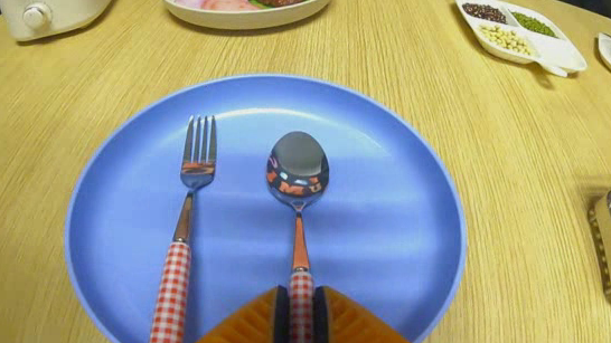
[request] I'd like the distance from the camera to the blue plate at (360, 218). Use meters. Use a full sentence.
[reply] The depth at the blue plate at (360, 218) is 0.196 meters.
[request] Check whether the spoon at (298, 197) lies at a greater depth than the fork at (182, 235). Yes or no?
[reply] yes
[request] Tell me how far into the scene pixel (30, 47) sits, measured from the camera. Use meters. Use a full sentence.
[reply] Along the camera's viewing axis, pixel (30, 47) is 0.299 meters out.
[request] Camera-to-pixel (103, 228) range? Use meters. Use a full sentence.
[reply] The distance from the camera to pixel (103, 228) is 0.172 meters.
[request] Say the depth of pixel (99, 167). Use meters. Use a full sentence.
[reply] Along the camera's viewing axis, pixel (99, 167) is 0.180 meters out.
